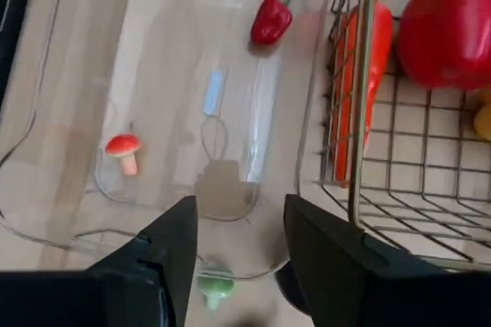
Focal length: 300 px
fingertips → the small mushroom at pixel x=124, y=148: 0.149 m
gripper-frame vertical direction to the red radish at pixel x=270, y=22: Up
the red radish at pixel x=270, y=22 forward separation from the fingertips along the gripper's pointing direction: 0.167 m
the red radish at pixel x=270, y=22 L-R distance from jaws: Right: 0.037 m
